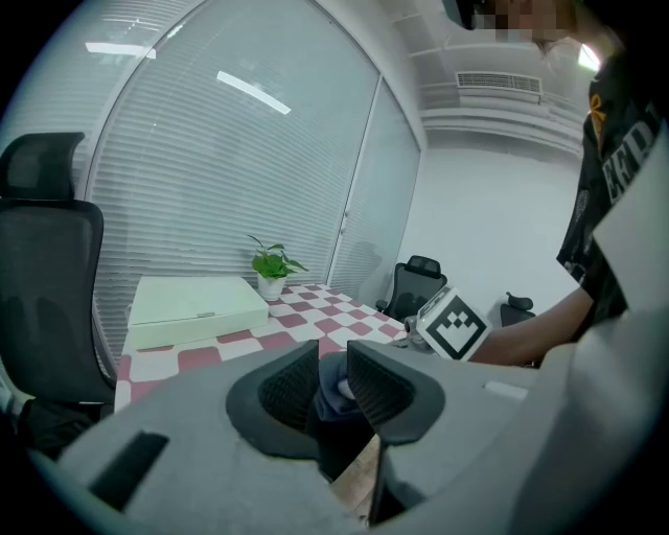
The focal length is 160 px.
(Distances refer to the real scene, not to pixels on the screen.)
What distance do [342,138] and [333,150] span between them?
107 millimetres

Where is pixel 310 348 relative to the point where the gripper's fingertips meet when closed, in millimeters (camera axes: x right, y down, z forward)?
(-23, 1, -14)

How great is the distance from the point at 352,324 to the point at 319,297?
0.741 feet

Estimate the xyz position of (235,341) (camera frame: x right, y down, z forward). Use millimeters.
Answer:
(-223, 171, 304)

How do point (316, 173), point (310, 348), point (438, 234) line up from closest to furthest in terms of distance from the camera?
point (310, 348) → point (316, 173) → point (438, 234)

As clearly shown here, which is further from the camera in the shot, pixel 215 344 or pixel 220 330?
pixel 220 330

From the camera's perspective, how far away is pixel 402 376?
0.200 ft

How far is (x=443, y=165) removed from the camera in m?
1.480

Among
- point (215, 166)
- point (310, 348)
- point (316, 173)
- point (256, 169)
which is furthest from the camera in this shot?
point (316, 173)

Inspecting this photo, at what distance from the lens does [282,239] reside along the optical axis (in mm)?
670

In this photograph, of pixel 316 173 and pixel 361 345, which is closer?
pixel 361 345

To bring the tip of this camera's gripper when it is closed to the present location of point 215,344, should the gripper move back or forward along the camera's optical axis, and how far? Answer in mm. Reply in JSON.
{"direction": "forward", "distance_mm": 162}

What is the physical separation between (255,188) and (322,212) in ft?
1.160

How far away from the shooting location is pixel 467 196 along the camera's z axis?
135.1 centimetres

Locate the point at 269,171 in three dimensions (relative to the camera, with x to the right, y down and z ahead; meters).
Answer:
(-0.251, -0.364, 0.532)

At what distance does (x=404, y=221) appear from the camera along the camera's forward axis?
1609 mm

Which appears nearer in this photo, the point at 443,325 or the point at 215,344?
the point at 443,325

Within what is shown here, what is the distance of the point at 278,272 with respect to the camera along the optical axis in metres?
0.525

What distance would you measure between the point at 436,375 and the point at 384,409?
3.7 centimetres

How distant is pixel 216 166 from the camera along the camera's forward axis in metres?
0.396

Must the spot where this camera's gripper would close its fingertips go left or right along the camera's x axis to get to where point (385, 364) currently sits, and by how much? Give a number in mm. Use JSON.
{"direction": "right", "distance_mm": 19}

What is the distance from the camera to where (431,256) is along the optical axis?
1.550 m

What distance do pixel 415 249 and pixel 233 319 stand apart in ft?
5.783

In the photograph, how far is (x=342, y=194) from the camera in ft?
2.777

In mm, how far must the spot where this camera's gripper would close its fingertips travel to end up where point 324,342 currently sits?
323

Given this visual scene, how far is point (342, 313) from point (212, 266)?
0.511m

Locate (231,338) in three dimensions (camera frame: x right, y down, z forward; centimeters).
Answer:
(-23.7, 16.7, 30.8)
